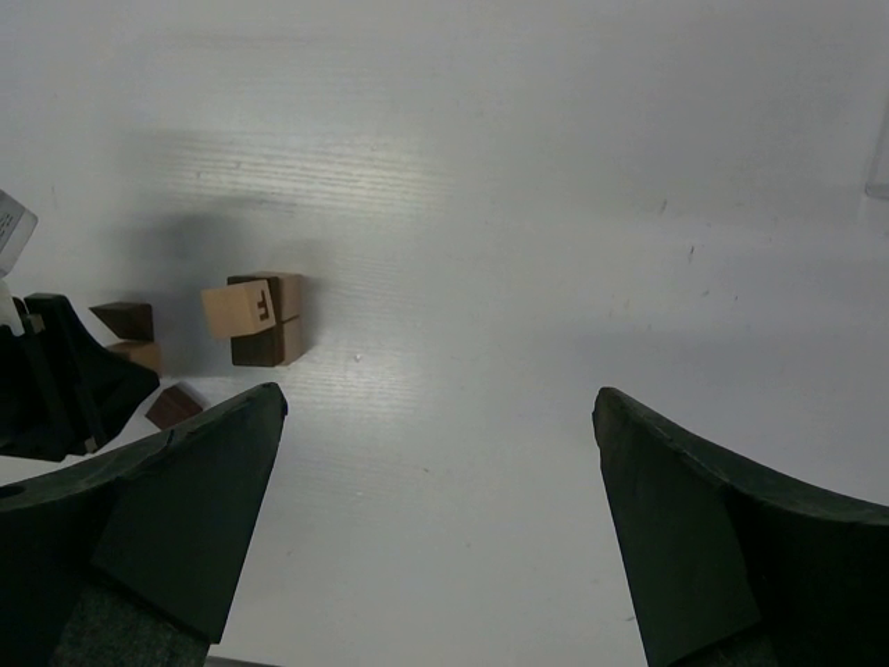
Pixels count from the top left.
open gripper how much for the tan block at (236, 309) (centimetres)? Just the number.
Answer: 3.9
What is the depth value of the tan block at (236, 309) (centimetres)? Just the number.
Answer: 32.1
